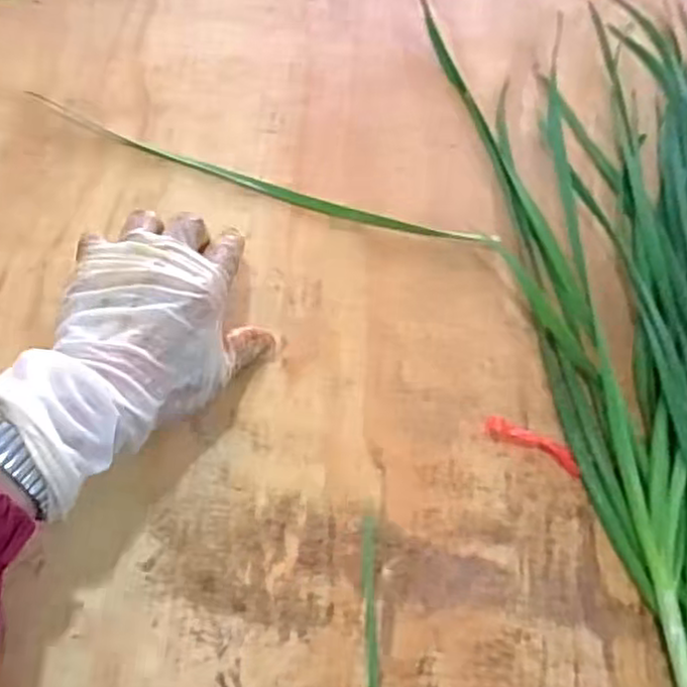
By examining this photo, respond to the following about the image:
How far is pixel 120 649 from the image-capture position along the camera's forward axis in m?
0.289

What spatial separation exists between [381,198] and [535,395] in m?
0.146

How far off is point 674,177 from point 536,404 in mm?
189

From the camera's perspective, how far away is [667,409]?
0.412 m

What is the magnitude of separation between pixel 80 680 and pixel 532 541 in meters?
0.218

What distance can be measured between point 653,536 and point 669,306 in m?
0.135

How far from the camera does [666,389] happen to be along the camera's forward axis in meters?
0.418

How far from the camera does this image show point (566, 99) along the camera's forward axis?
0.543 meters

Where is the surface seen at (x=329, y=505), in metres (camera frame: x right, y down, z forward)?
(-0.010, 0.078, 0.349)

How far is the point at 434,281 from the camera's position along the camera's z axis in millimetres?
439

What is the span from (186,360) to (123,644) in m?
0.125

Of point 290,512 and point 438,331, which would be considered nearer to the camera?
point 290,512

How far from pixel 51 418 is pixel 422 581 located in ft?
0.610

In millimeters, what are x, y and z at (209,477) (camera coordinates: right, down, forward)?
(-66, 65, 339)

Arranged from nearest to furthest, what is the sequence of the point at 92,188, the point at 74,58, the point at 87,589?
the point at 87,589 → the point at 92,188 → the point at 74,58

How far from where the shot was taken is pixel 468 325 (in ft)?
1.406

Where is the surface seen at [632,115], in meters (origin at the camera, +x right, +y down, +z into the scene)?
(0.178, -0.147, 0.546)

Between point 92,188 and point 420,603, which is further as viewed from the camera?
point 92,188

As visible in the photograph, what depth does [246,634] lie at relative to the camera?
308mm

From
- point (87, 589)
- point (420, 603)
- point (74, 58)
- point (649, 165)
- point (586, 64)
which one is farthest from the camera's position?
point (586, 64)

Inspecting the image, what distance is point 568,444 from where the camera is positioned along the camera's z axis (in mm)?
403

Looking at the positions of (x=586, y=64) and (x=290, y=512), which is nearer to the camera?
(x=290, y=512)

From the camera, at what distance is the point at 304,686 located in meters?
0.303
